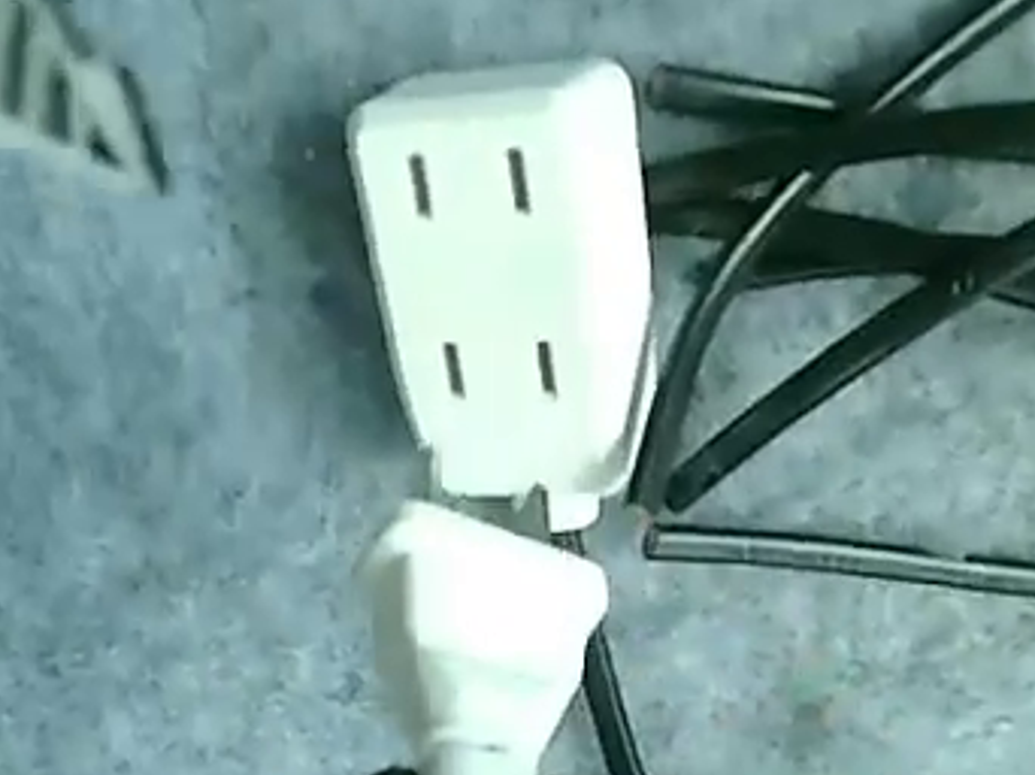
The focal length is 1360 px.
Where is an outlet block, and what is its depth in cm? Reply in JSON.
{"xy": [506, 267], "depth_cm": 15.5}
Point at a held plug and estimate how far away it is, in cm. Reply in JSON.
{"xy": [479, 625], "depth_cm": 13.7}
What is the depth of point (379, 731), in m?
0.204
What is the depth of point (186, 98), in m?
0.167
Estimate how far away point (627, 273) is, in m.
0.162
